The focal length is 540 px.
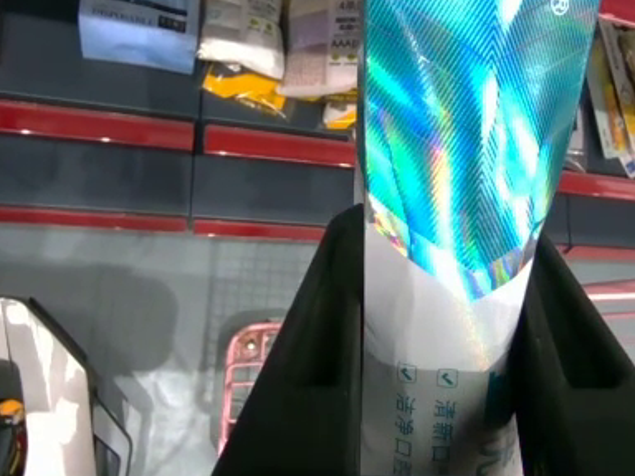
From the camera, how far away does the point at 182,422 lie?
3.644 ft

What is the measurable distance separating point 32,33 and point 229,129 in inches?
9.02

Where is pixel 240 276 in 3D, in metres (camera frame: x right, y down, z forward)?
(-0.158, 0.082, 1.145)

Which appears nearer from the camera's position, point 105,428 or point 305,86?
point 305,86

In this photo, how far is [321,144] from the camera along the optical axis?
2.313ft

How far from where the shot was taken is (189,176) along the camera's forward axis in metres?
1.051

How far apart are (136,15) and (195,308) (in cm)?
63.7

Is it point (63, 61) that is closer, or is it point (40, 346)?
point (63, 61)

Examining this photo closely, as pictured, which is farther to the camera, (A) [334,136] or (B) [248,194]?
(B) [248,194]

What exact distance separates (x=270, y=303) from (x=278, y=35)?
2.035 feet

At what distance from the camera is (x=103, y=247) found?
1.100m

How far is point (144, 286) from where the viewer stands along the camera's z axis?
111.0 centimetres

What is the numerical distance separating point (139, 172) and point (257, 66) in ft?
1.513

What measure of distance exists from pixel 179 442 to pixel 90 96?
2.400 feet

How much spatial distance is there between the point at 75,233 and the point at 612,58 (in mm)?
1003

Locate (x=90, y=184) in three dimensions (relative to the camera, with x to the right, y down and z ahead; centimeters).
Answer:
(-40.3, -9.5, 102.0)

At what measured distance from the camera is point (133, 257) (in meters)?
1.109

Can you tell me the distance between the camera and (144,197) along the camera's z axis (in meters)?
1.036

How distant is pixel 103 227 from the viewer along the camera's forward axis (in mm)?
1074

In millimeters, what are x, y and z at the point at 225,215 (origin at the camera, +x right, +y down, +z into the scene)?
(-174, -41, 1059)

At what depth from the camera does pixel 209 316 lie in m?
1.129
